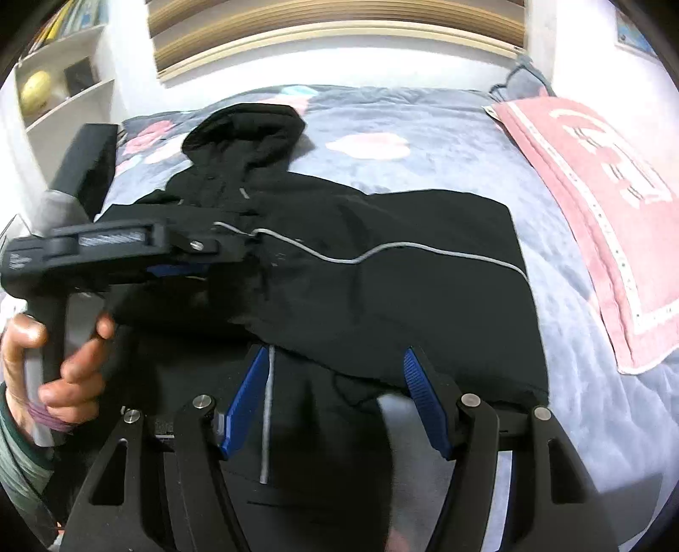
Input: Pick the farther one: the spot at (x=143, y=159) or the spot at (x=410, y=495). Tell me briefly.
Output: The spot at (x=143, y=159) is farther.
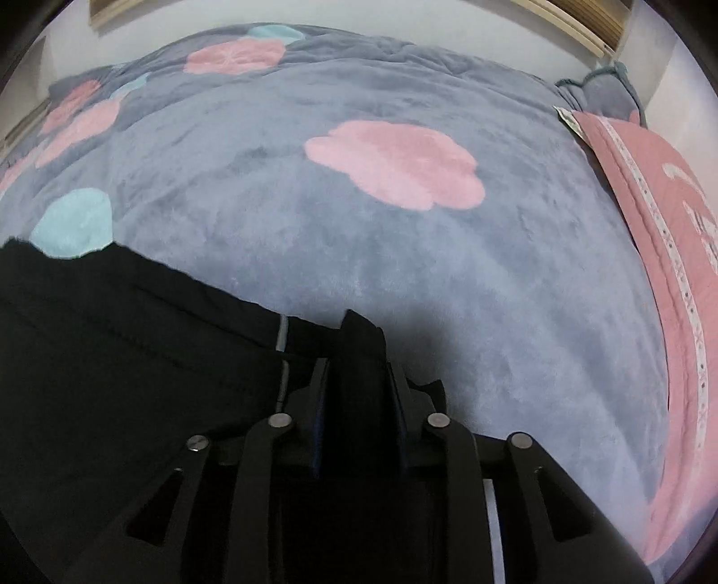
Input: Pick the farther one: the spot at (x=146, y=399) or the spot at (x=311, y=85). Tell me briefly.
Output: The spot at (x=311, y=85) is farther.
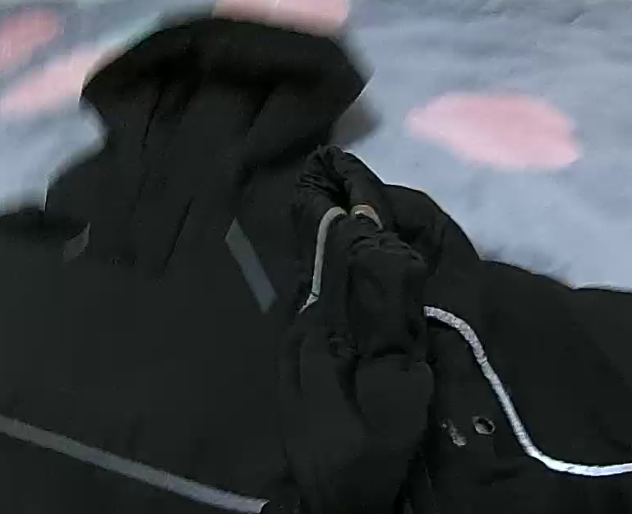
Input: Pick the farther one: the spot at (x=218, y=436) or the spot at (x=101, y=194). Tell me briefly.
Output: The spot at (x=101, y=194) is farther.
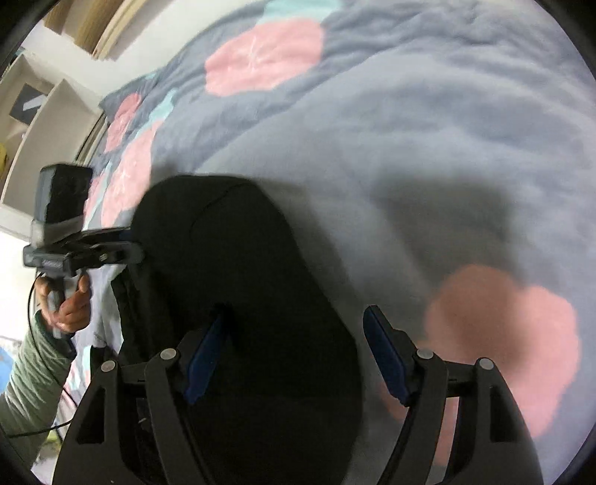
Input: Pick the farther one: the spot at (x=431, y=260) or the spot at (x=199, y=99). Tell me briefly.
Output: The spot at (x=199, y=99) is farther.
